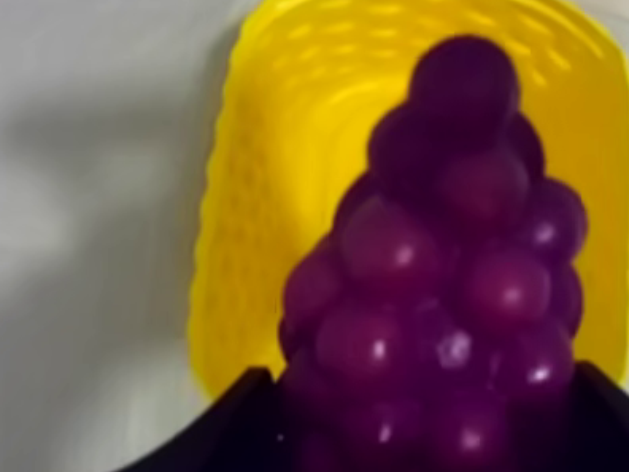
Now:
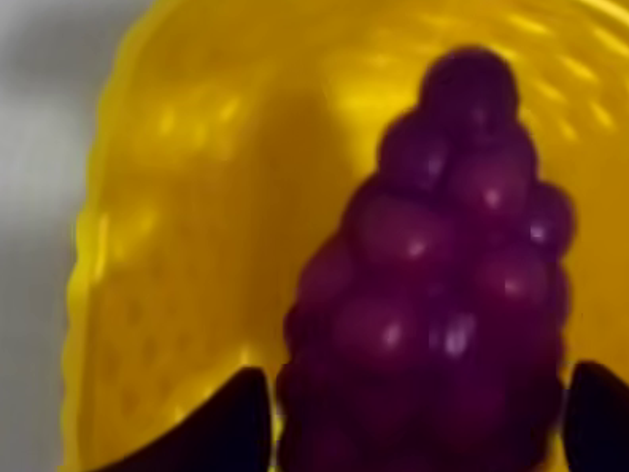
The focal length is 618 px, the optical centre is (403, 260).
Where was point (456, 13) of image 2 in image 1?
[436, 15]
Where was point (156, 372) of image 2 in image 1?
[248, 242]
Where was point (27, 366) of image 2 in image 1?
[123, 285]
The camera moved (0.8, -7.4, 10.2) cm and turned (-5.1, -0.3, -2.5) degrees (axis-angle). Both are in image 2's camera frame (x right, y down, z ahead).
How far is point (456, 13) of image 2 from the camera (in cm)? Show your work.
Same point in image 1: (436, 15)
Lens distortion: too large to triangulate
Estimated depth: about 19.4 cm
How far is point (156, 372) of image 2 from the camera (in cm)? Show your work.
Same point in image 1: (248, 242)
Lens distortion: too large to triangulate
Estimated depth: about 18.5 cm
